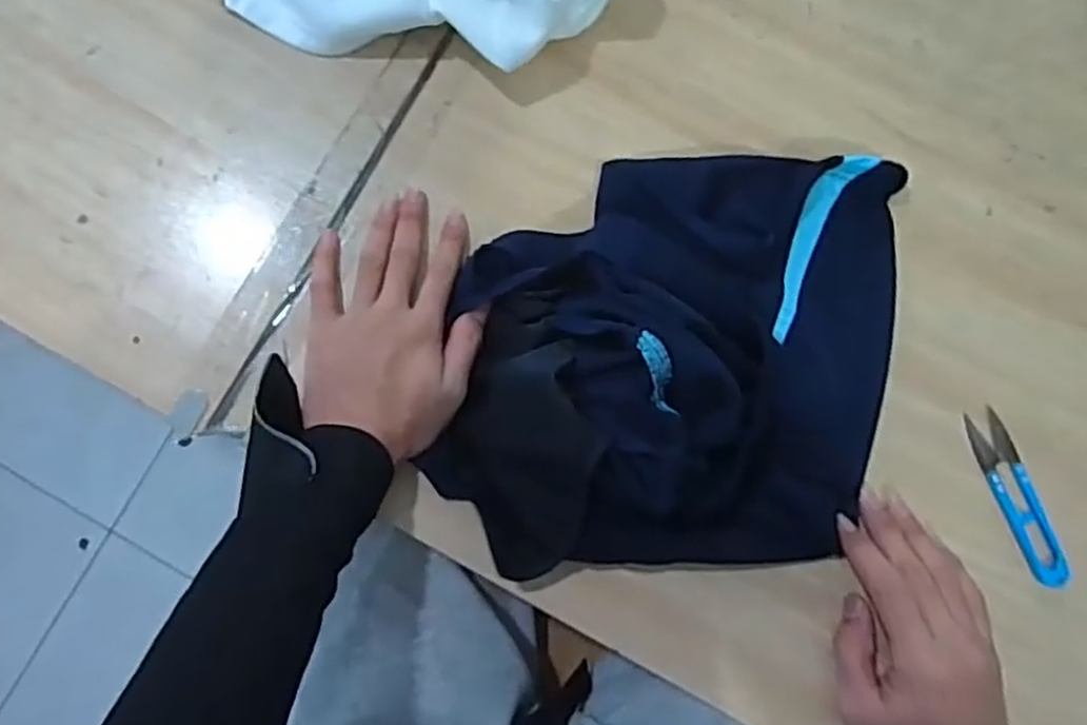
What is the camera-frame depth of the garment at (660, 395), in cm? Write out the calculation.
Edges: (448, 316), (894, 316)
True size across the view ≈ 29.7 cm
Size in pixels = 894 − 448 = 446 px
Focal length ≈ 780 px
Depth = focal length × true size ÷ size in pixels = 780 × 29.7 ÷ 446 = 51.9 cm
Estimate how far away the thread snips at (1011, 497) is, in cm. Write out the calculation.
Edges: (985, 409), (1065, 587)
True size across the view ≈ 13.4 cm
Size in pixels = √((1065 − 985)² + (587 − 409)²) = 195 px
Depth = focal length × true size ÷ size in pixels = 780 × 13.4 ÷ 195 = 53.6 cm
